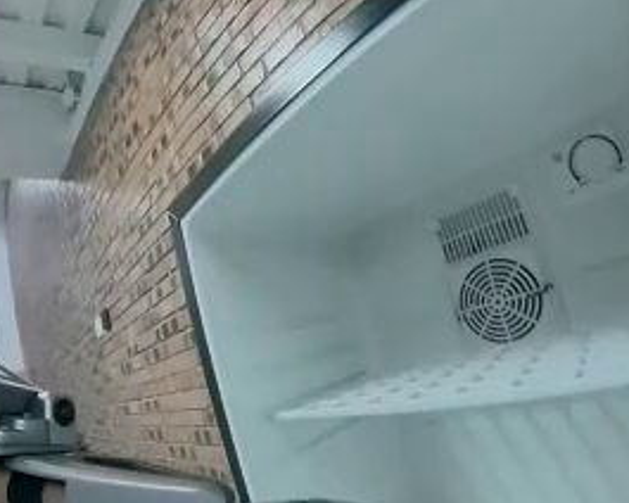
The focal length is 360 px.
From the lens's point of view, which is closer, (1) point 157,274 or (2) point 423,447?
(2) point 423,447

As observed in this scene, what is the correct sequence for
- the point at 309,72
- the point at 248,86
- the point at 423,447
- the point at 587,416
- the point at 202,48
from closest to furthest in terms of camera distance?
the point at 309,72
the point at 587,416
the point at 423,447
the point at 248,86
the point at 202,48

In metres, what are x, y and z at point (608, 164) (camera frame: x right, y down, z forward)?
(0.251, -0.083, 0.262)

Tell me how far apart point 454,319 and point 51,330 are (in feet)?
10.219

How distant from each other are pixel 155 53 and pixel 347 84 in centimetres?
122.5

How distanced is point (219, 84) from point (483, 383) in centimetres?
91.1

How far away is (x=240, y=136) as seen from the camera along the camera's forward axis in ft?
0.866

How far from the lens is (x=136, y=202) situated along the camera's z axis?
47.71 inches

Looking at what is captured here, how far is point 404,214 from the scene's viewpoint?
1.291ft

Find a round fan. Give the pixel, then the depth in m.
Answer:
[499,297], 0.321 m

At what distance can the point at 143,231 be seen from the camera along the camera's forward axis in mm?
1175

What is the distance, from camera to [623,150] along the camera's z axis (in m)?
0.253

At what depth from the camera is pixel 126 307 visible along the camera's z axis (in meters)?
1.307

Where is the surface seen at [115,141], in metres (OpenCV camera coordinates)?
(-0.804, -0.473, 1.350)

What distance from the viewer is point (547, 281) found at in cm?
29.4

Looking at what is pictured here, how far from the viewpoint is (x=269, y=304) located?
0.355 meters

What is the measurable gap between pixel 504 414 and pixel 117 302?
1483 mm

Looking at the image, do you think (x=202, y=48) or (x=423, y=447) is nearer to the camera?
(x=423, y=447)
